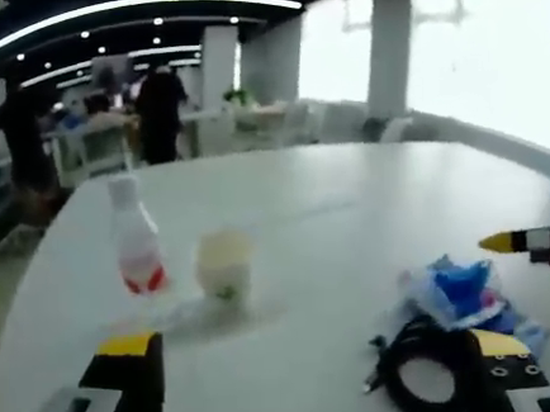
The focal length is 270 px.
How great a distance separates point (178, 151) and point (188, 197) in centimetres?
238.2

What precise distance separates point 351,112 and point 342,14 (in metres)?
1.996

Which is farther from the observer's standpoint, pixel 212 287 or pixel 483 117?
pixel 483 117

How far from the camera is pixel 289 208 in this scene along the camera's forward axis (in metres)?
0.568

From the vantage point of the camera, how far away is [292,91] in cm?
461.4

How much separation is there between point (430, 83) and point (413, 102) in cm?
30.5

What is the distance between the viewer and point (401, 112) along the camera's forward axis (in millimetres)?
2628

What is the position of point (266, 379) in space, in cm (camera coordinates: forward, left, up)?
(21.6, 1.3, -16.2)

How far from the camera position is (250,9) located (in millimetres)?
4351

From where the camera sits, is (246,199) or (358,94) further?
(358,94)

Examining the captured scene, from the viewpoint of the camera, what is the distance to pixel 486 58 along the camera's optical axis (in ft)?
5.172

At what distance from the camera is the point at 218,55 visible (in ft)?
16.355

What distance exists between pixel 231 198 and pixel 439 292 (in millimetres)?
491

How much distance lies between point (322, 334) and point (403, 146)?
132.3 cm

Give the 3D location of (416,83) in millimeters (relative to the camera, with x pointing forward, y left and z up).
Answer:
(2387, -1464, 1357)

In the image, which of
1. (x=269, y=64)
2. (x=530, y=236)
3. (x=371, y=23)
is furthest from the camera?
(x=269, y=64)

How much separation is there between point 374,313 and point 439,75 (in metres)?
2.769

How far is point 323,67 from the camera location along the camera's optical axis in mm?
3742

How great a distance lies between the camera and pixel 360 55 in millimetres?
3016

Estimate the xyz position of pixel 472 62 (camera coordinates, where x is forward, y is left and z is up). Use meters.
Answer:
(1.724, -1.746, 1.381)

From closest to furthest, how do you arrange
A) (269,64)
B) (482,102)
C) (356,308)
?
(356,308)
(482,102)
(269,64)

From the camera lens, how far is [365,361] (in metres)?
0.226

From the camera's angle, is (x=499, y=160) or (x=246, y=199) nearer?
(x=246, y=199)
